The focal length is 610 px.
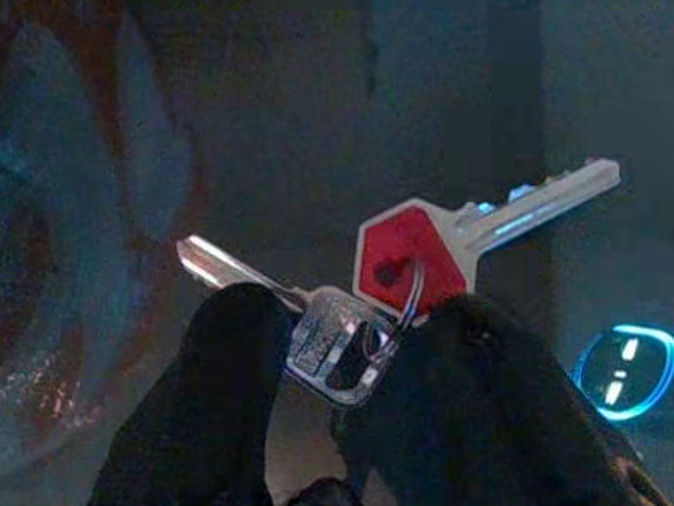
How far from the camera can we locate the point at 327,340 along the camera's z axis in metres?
0.11

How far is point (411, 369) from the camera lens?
0.315ft

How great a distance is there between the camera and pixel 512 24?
0.12 m

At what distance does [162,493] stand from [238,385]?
0.02 meters

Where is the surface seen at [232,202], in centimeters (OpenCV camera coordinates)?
(-2.1, -1.0, 12.2)

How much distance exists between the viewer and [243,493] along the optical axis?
0.205 feet

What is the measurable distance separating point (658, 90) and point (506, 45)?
1.17 inches

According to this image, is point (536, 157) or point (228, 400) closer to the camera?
point (228, 400)

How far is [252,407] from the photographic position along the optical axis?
0.07 m

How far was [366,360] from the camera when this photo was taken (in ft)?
0.34

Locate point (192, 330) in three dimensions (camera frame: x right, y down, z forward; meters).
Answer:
(-0.021, 0.011, 0.087)

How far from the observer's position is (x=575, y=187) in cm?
11.3

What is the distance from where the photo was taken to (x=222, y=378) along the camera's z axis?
0.236 feet

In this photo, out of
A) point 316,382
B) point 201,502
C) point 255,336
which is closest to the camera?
point 201,502

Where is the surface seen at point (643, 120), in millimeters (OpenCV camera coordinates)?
(58, -25, 119)

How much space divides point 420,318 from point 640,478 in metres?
0.05

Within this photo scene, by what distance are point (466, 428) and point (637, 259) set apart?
0.200 ft

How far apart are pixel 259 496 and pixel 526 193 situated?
0.08 m

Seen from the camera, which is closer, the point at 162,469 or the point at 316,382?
the point at 162,469

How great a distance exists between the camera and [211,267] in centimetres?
11.3

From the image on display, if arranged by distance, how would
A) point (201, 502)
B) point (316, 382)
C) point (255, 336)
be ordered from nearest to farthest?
point (201, 502) < point (255, 336) < point (316, 382)

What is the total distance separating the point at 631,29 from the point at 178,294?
103 mm

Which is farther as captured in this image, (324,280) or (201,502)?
(324,280)
